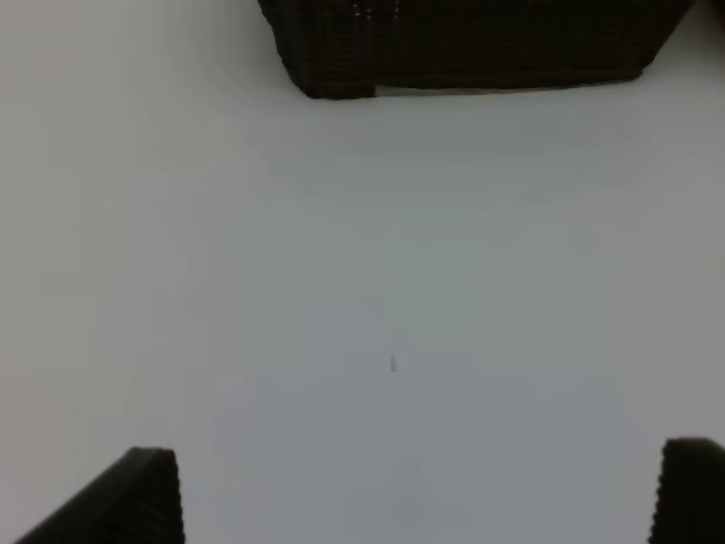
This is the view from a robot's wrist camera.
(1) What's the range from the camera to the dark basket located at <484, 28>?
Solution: 50.5cm
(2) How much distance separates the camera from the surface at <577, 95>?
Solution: 57.8cm
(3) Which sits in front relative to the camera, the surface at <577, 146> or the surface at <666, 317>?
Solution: the surface at <666, 317>
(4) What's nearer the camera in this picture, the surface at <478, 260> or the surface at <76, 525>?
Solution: the surface at <76, 525>
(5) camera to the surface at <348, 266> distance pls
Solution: 48.0cm
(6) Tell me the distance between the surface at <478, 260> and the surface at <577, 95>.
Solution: 16.9cm
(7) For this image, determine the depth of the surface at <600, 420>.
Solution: 42.5cm
